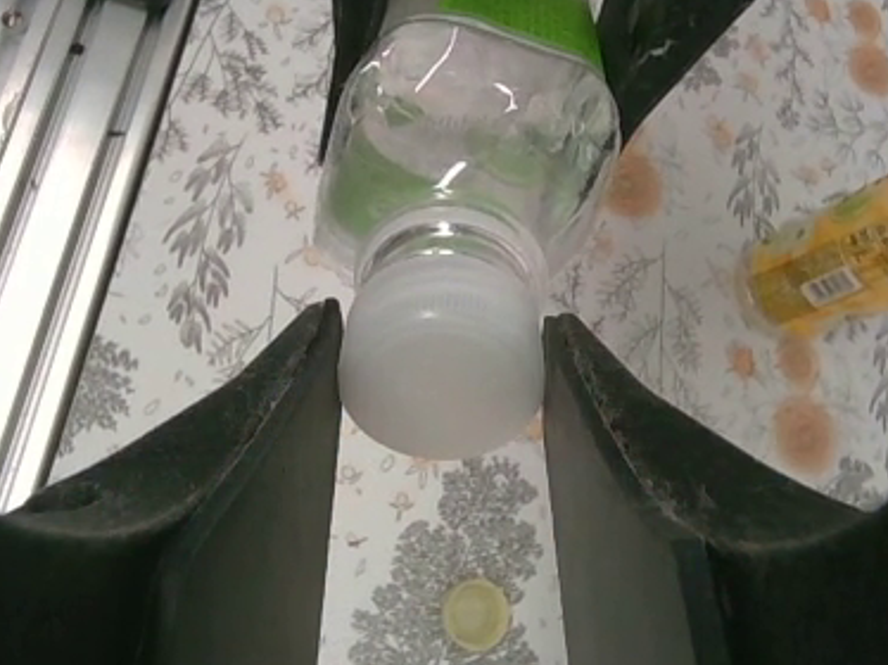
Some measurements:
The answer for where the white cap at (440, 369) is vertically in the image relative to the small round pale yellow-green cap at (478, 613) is up.
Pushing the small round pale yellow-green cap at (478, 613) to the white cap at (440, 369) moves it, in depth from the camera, closer
